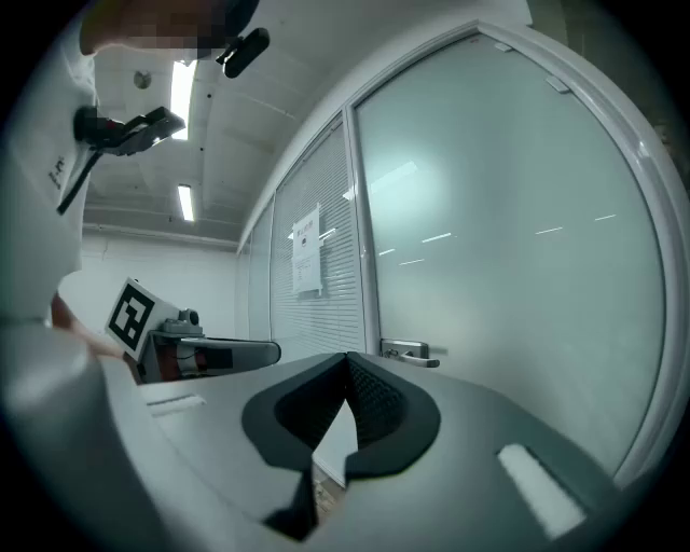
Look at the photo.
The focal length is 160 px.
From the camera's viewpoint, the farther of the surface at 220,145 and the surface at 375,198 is the surface at 220,145.
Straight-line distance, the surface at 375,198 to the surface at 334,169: 0.35 m.
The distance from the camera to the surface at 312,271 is 0.84 m.
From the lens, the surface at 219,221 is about 3.26 m away.
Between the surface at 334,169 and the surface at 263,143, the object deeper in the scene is the surface at 263,143.
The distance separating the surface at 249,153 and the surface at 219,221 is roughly 2.02 m.
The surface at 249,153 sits 2.10 m from the camera.
